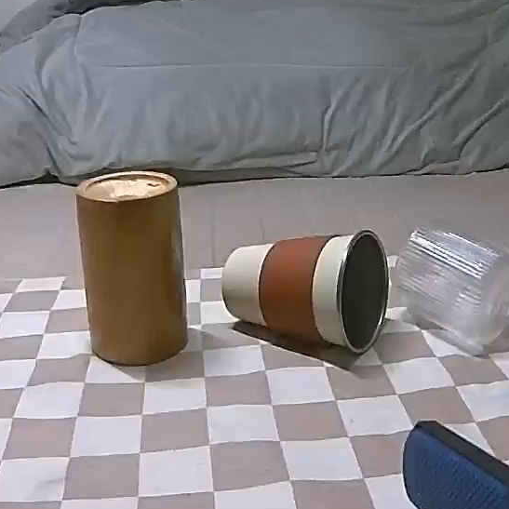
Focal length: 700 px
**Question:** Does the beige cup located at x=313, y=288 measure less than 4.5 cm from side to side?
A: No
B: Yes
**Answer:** A

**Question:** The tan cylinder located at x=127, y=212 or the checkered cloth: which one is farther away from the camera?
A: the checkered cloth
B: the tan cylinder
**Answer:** B

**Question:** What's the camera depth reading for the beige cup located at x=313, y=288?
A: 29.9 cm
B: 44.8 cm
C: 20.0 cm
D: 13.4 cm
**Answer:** B

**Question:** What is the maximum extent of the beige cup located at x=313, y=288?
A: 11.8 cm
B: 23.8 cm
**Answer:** A

